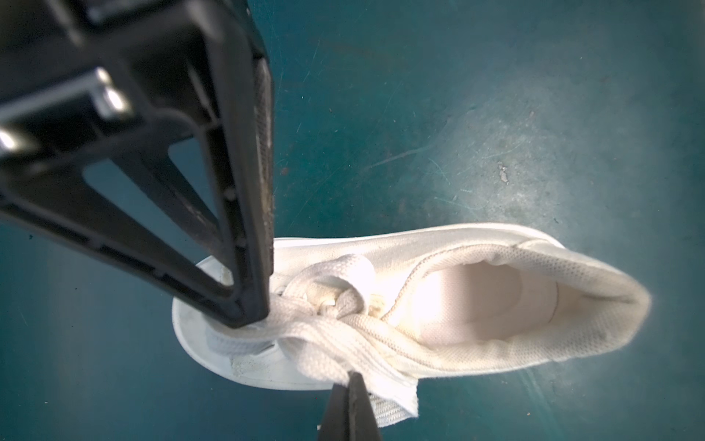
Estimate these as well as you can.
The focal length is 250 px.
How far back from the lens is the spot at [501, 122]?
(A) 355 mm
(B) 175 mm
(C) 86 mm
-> (B)
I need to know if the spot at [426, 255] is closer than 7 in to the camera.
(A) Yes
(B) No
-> (A)
